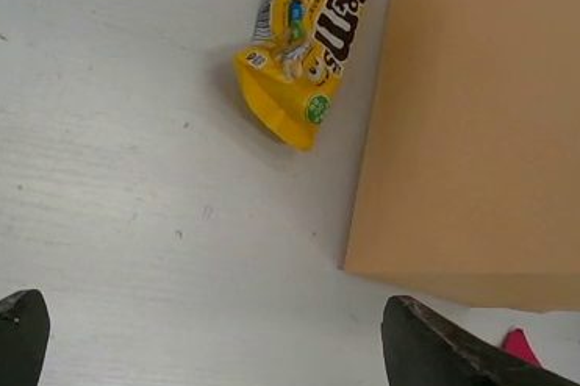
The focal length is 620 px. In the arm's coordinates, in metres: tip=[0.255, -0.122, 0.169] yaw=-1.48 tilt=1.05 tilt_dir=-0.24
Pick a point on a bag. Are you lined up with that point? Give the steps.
Bag: at (311, 22)
Where the gripper would land, going straight down: (62, 297)
Offset right in the picture ≈ 0.117 m
Offset up in the picture ≈ 0.143 m
Picture right, in the arm's axes = (cos(yaw), sin(yaw)) = (cos(-1.48), sin(-1.48)) = (0.091, -0.996)
Picture up, in the arm's axes = (-sin(yaw), cos(yaw)) = (0.996, 0.091)
Move = offset right · picture right + offset up · picture up = 0.117 · (0.091, -0.996) + 0.143 · (0.996, 0.091) = (0.153, -0.104) m
New position = tip + move = (0.255, -0.122) + (0.153, -0.104) = (0.408, -0.226) m
Length of the move = √(0.153² + (-0.104)²) = 0.185 m
Lined up (within 0.02 m)? 0.185 ≥ 0.02, so no
